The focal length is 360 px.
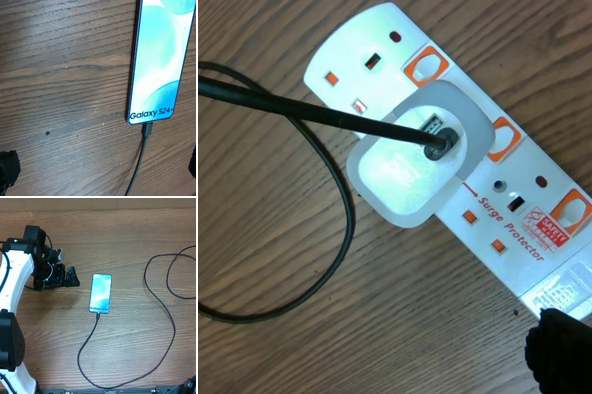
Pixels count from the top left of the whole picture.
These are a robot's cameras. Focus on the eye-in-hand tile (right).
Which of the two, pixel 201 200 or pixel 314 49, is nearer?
pixel 314 49

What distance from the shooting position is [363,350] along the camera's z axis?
0.825ft

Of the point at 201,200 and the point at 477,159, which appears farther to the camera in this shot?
the point at 201,200

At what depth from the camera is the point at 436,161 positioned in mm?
165

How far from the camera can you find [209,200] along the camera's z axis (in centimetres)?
24.7

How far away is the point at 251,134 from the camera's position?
236 mm

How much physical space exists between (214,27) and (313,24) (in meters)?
0.07

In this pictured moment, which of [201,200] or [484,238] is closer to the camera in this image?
[484,238]

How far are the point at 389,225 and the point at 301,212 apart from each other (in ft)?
0.20

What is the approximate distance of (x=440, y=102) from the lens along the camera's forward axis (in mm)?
163

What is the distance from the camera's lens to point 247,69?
9.01 inches

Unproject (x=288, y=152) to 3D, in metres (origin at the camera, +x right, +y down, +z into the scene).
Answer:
(-0.072, -0.030, 0.235)

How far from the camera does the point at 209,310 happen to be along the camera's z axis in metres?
0.26

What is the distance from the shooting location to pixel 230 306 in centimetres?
25.9

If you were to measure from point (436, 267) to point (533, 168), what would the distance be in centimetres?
8.7

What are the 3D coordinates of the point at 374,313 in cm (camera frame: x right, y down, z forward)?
(-1.4, 8.1, 24.6)

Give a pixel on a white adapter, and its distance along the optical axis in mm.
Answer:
(418, 170), 167 mm

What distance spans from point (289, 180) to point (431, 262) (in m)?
0.11

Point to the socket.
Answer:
[478,164]
